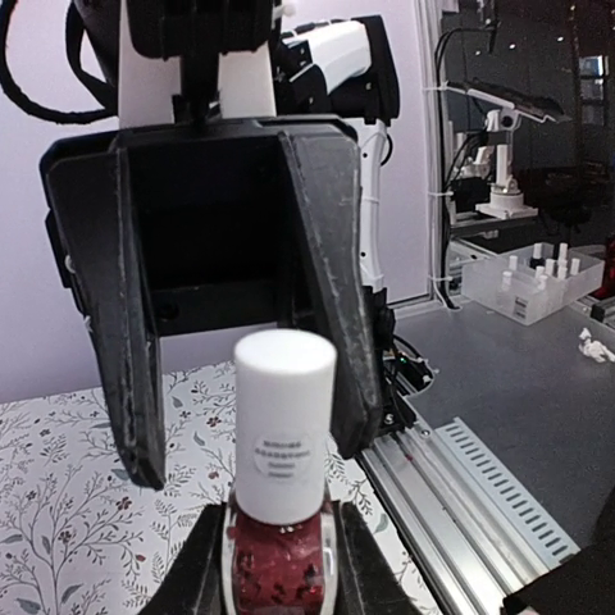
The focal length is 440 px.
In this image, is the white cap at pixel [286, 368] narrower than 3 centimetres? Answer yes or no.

yes

